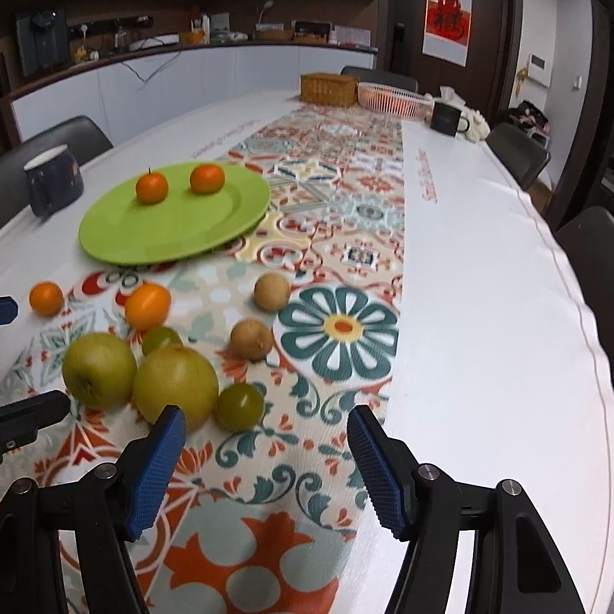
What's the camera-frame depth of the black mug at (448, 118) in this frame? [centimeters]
61.9 cm
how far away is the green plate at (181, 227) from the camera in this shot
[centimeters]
30.1 cm
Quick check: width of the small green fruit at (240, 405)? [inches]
1.1 in
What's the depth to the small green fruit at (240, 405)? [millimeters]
162 mm
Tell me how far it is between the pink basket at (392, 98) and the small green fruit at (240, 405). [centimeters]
98.4 cm
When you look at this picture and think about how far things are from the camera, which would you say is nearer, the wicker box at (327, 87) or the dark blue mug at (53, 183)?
the dark blue mug
